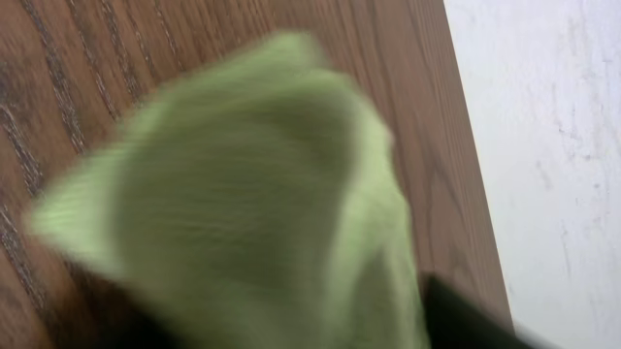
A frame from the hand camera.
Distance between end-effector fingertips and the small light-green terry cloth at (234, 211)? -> 3.4 centimeters
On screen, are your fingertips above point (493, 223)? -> no
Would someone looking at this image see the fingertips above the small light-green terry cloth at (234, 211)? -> no
